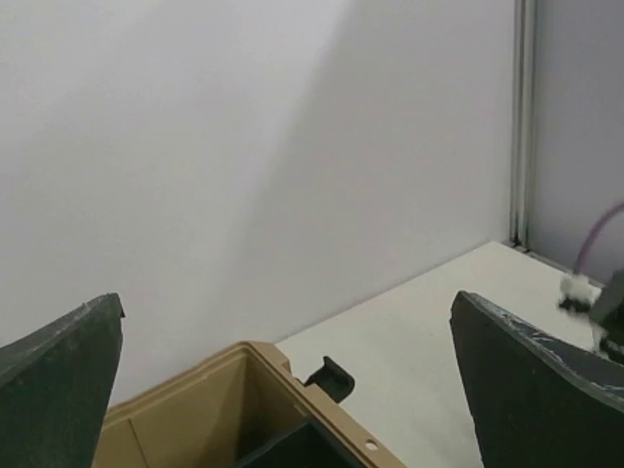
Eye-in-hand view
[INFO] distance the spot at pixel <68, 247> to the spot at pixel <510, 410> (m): 0.708
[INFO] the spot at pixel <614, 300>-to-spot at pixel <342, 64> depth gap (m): 0.412
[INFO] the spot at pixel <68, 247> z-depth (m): 0.722
